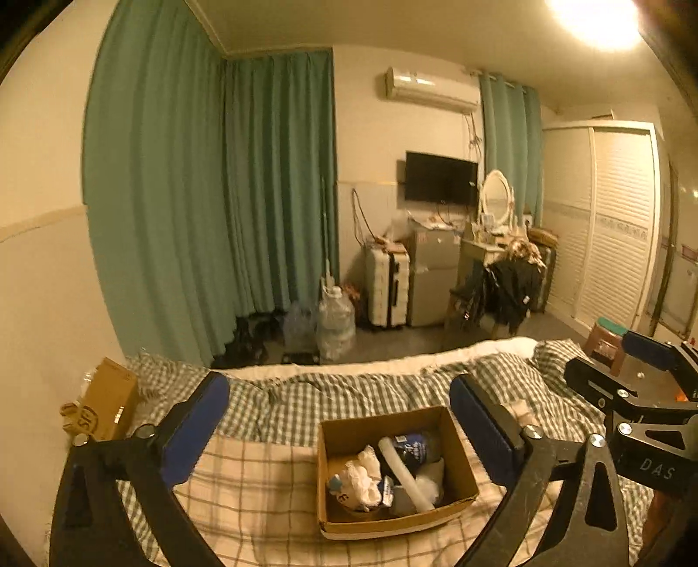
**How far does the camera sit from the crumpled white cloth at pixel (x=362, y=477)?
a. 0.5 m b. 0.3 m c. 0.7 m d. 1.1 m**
b

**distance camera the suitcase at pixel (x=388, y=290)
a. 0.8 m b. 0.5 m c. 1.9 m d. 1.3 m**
c

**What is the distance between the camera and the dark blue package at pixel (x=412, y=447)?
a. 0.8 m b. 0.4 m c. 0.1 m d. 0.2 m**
b

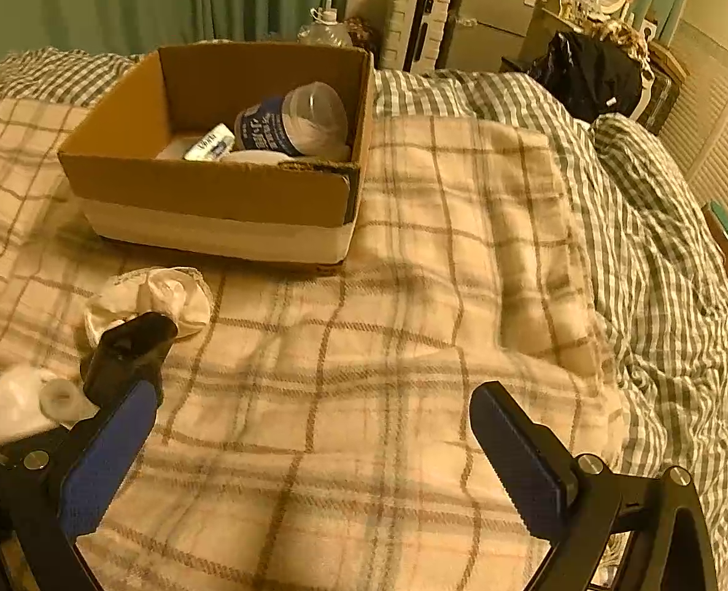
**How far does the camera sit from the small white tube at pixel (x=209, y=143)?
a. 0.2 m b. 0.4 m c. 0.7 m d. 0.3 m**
d

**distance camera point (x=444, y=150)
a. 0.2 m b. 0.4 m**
b

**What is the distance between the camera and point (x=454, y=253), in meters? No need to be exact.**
0.3 m

